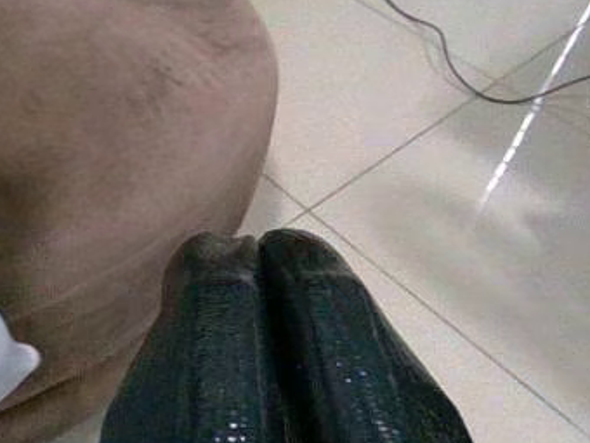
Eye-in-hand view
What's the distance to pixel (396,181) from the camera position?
119.6 cm
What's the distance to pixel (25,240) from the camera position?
52.3 cm
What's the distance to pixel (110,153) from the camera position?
58.6 cm
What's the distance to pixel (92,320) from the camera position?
58.6 cm
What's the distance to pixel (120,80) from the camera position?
63.7 cm
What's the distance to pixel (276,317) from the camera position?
7.6 cm
